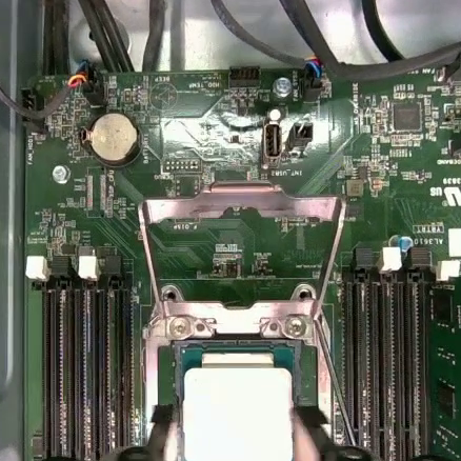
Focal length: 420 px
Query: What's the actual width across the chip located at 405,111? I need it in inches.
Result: 0.4 inches
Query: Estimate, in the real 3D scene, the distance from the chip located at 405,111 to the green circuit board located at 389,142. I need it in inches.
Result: 0.6 inches
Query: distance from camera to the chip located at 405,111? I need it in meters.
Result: 0.173 meters
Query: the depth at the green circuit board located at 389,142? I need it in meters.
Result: 0.173 meters
